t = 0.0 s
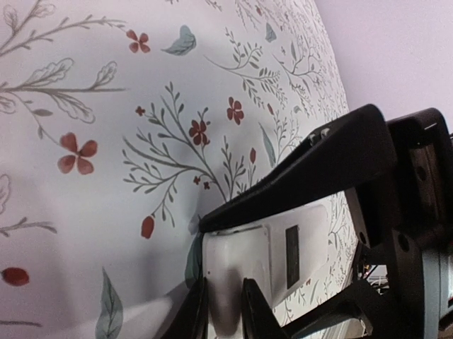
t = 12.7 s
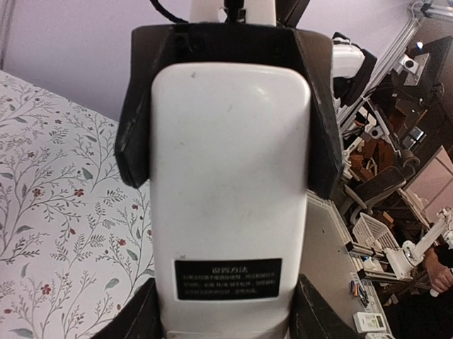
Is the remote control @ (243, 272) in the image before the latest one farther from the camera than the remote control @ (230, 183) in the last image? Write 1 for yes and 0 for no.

1

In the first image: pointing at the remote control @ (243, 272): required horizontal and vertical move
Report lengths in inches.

0.3 to the right and 0.2 up

